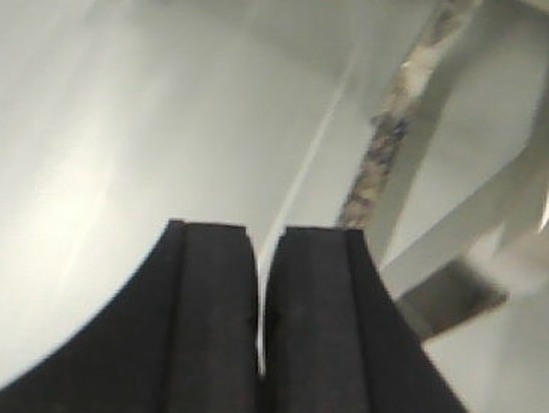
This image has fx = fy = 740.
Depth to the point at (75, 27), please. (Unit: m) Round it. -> Approximately 1.14 m
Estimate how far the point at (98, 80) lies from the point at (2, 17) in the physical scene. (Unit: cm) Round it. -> Approximately 19 cm
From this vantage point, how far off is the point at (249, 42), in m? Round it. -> Approximately 1.17 m
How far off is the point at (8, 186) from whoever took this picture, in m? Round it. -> Approximately 1.02 m
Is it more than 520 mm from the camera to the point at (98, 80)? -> Yes
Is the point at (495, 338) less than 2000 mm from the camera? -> Yes
